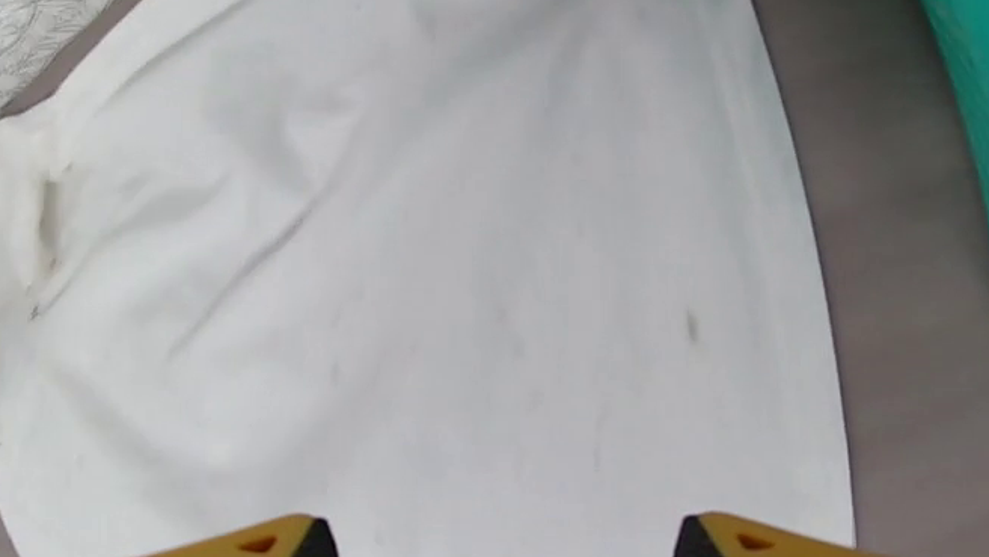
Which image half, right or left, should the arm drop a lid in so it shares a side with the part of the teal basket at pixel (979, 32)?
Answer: Right
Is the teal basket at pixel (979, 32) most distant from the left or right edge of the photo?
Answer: Left
